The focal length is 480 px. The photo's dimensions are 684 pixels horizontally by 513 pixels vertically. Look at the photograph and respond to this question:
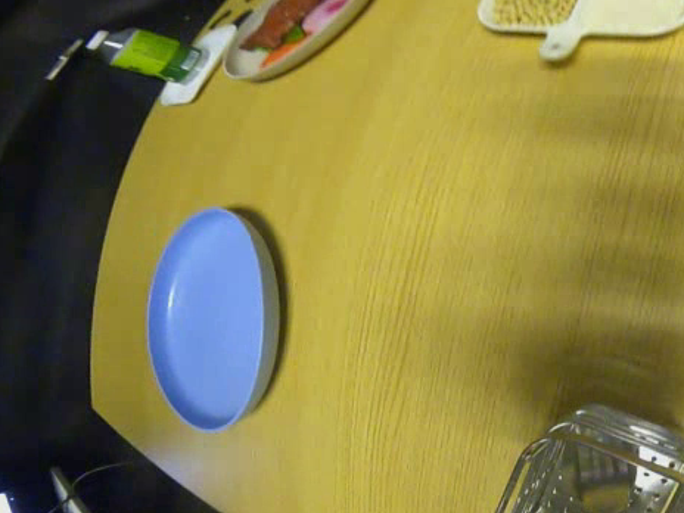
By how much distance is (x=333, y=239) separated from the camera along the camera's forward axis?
1.243 ft

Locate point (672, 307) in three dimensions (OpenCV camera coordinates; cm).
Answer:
(17.2, 2.6, 20.9)

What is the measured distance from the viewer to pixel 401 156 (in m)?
0.36

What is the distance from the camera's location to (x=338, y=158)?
1.310ft

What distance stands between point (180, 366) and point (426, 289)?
0.31 meters

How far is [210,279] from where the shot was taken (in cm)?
47.0

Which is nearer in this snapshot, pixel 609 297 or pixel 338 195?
pixel 609 297

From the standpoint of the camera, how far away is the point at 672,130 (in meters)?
0.23

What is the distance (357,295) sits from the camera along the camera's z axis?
0.35 metres

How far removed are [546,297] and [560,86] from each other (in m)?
0.17

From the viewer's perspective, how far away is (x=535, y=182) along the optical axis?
0.28 meters

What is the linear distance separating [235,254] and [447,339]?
0.23 metres

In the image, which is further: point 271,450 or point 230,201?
point 230,201

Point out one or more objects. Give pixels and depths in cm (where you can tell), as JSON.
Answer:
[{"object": "blue plate", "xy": [213, 319], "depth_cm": 45.9}, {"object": "green bottle", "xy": [146, 52]}]

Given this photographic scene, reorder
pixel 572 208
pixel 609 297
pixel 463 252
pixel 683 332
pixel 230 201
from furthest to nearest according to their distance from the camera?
pixel 230 201 → pixel 463 252 → pixel 572 208 → pixel 609 297 → pixel 683 332

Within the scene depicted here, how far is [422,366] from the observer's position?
304 millimetres

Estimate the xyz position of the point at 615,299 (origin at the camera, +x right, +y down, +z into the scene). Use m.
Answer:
(0.147, 0.025, 0.232)

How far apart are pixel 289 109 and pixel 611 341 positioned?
38.7 centimetres
